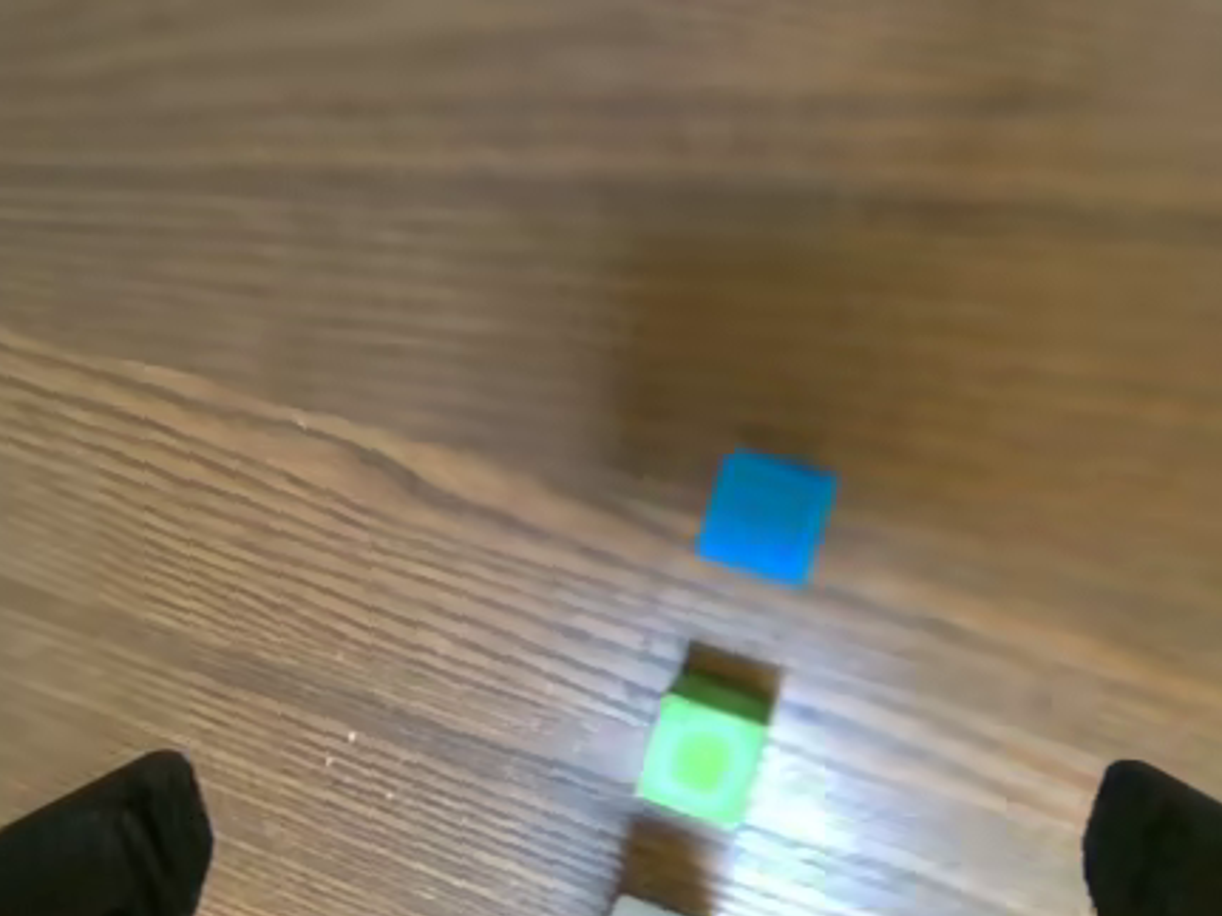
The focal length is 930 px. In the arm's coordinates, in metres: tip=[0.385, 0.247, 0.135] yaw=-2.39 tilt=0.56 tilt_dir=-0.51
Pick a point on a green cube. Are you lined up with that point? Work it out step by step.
Green cube: at (710, 735)
Going straight down, the gripper lands at: (749, 658)
Gap right in the image ≈ -0.007 m
Gap up in the image ≈ -0.017 m
Image right, in the arm's axes = (cos(yaw), sin(yaw)) = (cos(-2.39), sin(-2.39)) = (-0.731, -0.683)
Image up, in the arm's axes = (-sin(yaw), cos(yaw)) = (0.683, -0.731)
Move = gap right · image right + gap up · image up = -0.007 · (-0.731, -0.683) + (-0.017) · (0.683, -0.731) = (-0.006, 0.017) m
New position = tip + move = (0.385, 0.247) + (-0.006, 0.017) = (0.379, 0.264) m
Length of the move = √((-0.006)² + 0.017²) = 0.018 m
Lined up (within 0.02 m)? 0.018 < 0.02, so yes
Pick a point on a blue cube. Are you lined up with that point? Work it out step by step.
Blue cube: at (772, 494)
Going straight down, the gripper lands at: (749, 658)
Gap right in the image ≈ 0.006 m
Gap up in the image ≈ 0.042 m
Image right, in the arm's axes = (cos(yaw), sin(yaw)) = (cos(-2.39), sin(-2.39)) = (-0.731, -0.683)
Image up, in the arm's axes = (-sin(yaw), cos(yaw)) = (0.683, -0.731)
Move = gap right · image right + gap up · image up = 0.006 · (-0.731, -0.683) + 0.042 · (0.683, -0.731) = (0.024, -0.035) m
New position = tip + move = (0.385, 0.247) + (0.024, -0.035) = (0.409, 0.212) m
Length of the move = √(0.024² + (-0.035)²) = 0.042 m
Lined up (within 0.02 m)? 0.042 ≥ 0.02, so no
